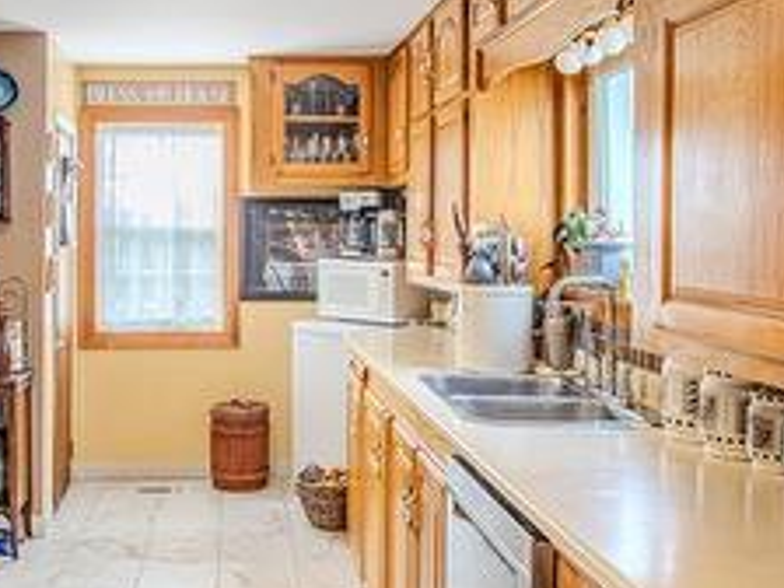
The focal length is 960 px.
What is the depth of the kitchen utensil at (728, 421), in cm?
181.7
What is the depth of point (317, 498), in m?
4.285
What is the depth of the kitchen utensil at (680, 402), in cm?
200.6
